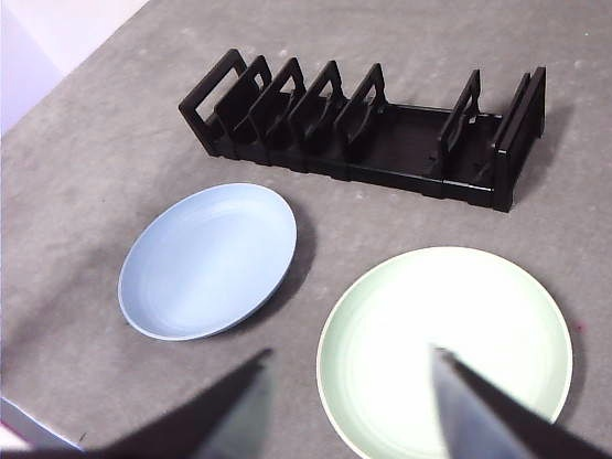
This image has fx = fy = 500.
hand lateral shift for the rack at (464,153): right 11 centimetres
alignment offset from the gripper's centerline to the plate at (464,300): right 9 centimetres; down 12 centimetres
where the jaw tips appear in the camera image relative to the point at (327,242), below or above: below
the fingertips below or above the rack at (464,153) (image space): below
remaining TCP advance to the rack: 43 centimetres
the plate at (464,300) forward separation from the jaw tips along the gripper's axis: 29 centimetres
